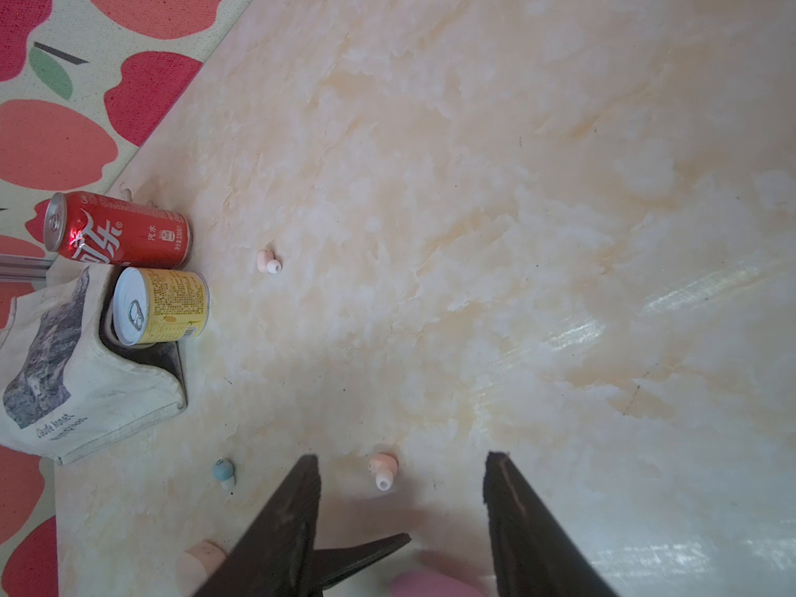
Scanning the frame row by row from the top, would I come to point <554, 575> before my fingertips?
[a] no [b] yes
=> a
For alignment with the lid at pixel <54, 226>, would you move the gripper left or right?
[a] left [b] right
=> a
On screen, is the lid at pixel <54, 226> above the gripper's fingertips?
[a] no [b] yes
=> b
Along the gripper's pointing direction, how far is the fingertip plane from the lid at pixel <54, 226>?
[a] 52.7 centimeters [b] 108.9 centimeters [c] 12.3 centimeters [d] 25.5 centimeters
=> d
